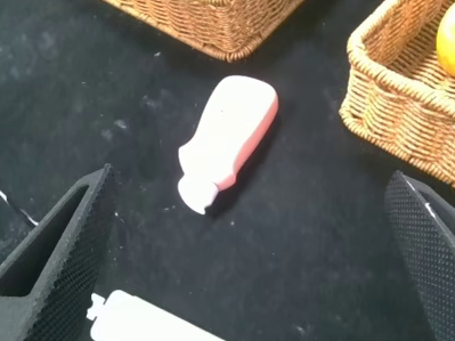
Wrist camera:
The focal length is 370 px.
* **the pink squeeze tube at (242,105) real width:** 4.8 cm
* **the pink squeeze tube at (242,105) estimated length:** 11.5 cm
